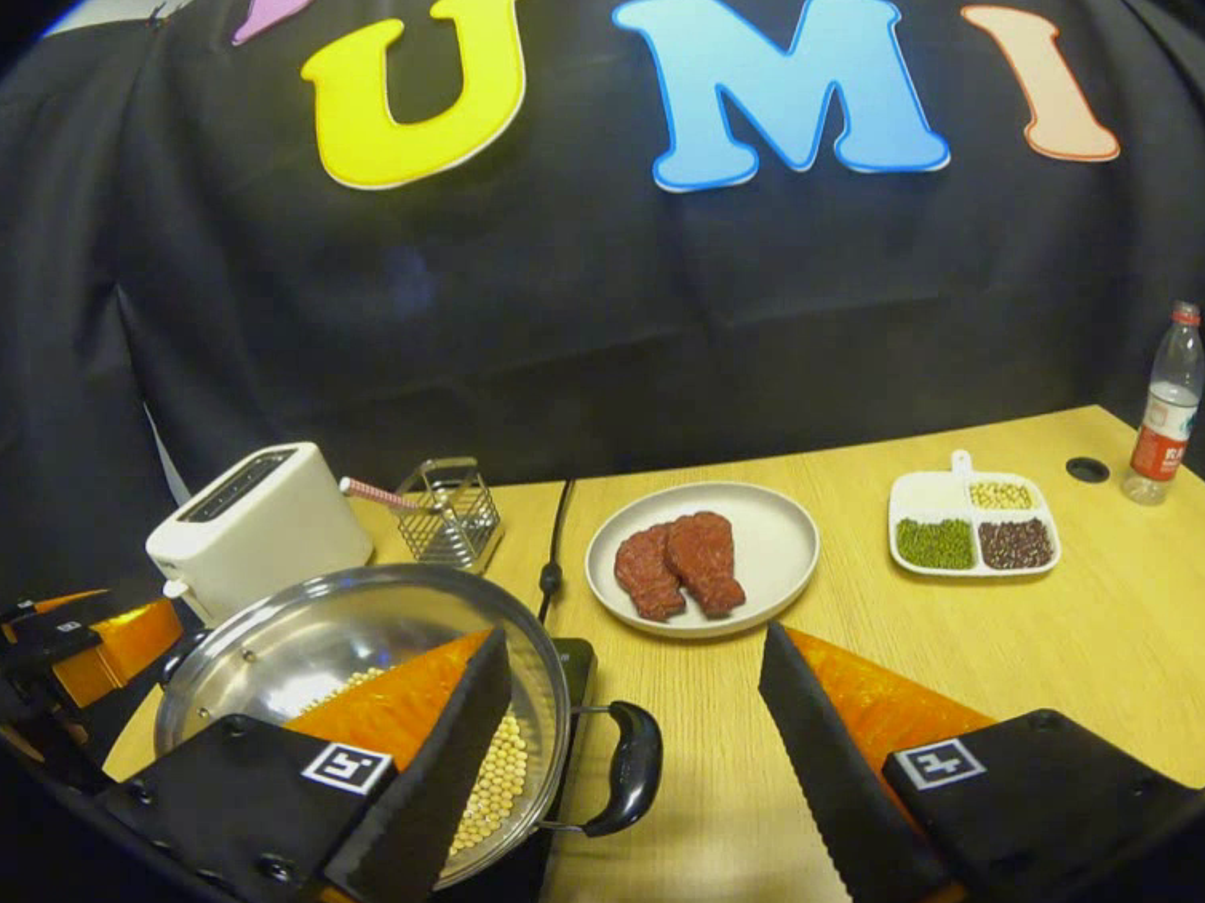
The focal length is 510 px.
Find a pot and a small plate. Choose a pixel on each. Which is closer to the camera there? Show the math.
Pot: at (350, 622), depth ≈ 29.5 cm
Small plate: at (777, 542), depth ≈ 45.6 cm
Comparison: 29.5 < 45.6
Answer: pot
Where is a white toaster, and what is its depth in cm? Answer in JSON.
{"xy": [266, 529], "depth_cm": 36.4}
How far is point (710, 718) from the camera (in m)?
0.30
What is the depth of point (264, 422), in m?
0.61
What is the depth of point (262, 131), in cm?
44.9
